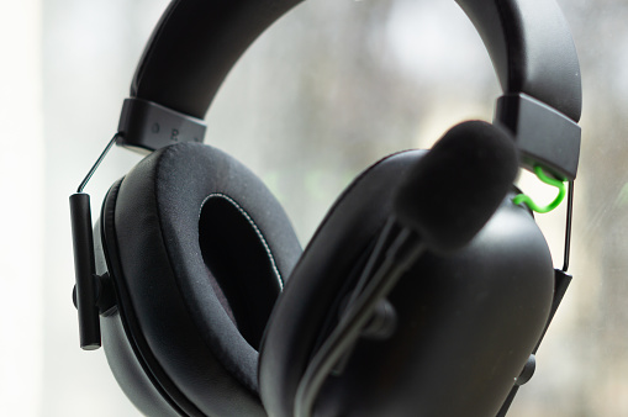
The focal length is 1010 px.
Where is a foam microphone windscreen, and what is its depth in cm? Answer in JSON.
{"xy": [458, 185], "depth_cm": 28.7}
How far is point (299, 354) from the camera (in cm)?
31.8
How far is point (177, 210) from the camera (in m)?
0.393
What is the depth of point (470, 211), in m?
0.289
